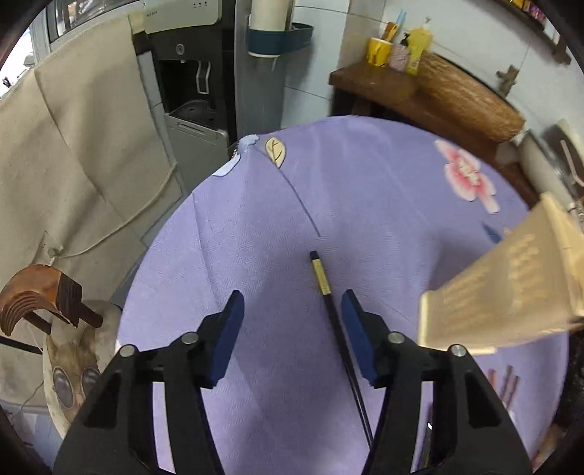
The estimated depth of the surface at (247, 289) from the camera is 18 centimeters.
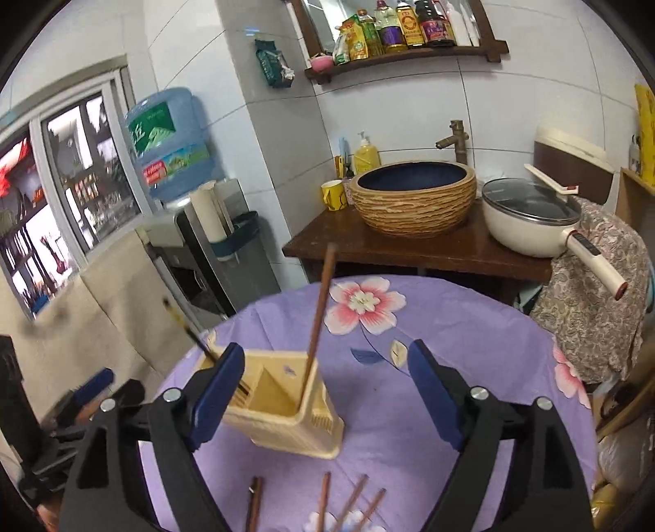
The estimated depth of the surface at (268, 85) from the camera is 64 centimeters.
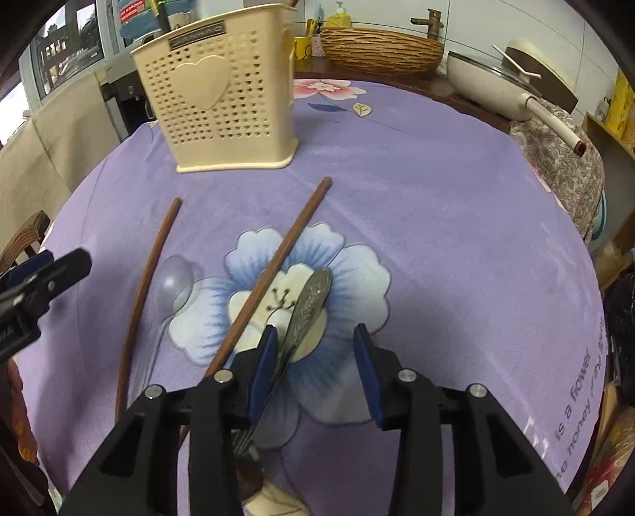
The estimated depth of the surface at (433, 350) from the camera is 12 centimeters.
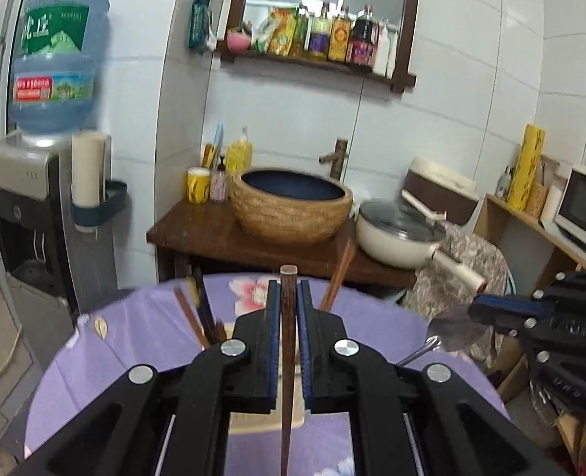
The estimated depth of the surface at (354, 88) from the camera is 103 centimeters.
